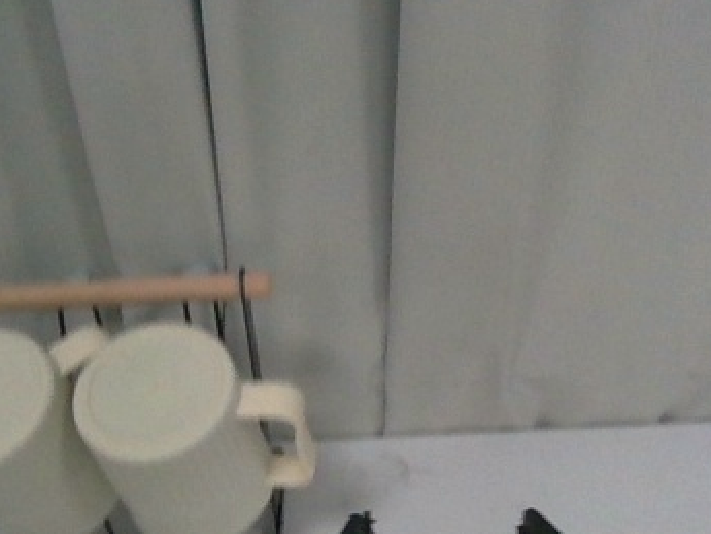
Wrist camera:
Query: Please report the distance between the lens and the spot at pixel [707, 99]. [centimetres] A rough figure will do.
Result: 44 cm
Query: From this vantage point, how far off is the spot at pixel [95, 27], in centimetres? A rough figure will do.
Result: 40 cm
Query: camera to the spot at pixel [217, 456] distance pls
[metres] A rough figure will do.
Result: 0.36 m
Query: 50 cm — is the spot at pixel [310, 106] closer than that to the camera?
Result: yes
